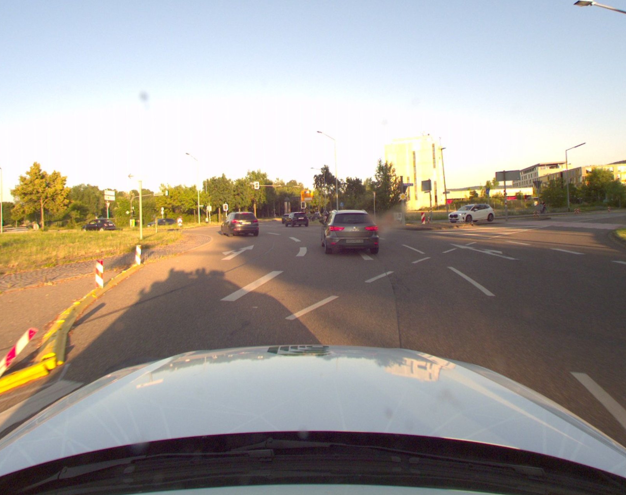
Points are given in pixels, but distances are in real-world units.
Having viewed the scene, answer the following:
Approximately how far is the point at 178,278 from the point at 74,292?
195 centimetres

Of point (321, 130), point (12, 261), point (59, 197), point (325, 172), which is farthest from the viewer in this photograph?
point (325, 172)

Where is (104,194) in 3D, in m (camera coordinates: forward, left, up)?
(42.77, 24.82, 6.17)

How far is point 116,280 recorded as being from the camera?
25.4 feet

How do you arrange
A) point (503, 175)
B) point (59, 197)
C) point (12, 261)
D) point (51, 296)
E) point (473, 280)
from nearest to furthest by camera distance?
point (51, 296) → point (473, 280) → point (12, 261) → point (503, 175) → point (59, 197)

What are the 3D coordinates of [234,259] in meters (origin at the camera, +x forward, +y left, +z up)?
(11.09, 2.35, -0.34)

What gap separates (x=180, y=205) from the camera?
76.5 meters

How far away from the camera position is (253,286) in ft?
23.7

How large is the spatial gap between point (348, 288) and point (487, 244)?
947 cm

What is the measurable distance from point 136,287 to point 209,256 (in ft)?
16.5

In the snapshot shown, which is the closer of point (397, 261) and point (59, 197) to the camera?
point (397, 261)

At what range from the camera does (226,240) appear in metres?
18.6

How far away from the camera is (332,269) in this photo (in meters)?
8.94

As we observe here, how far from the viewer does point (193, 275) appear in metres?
8.54

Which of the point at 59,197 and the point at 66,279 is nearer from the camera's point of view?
the point at 66,279

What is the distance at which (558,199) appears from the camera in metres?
62.6

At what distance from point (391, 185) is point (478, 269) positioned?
128ft

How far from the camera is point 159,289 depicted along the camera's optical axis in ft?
23.1

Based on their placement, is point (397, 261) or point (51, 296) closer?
point (51, 296)

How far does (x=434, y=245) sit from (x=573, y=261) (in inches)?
194

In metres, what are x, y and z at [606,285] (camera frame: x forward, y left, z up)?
(7.05, -5.15, -0.62)

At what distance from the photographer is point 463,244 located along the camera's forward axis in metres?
14.7

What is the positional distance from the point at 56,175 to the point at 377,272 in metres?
63.0
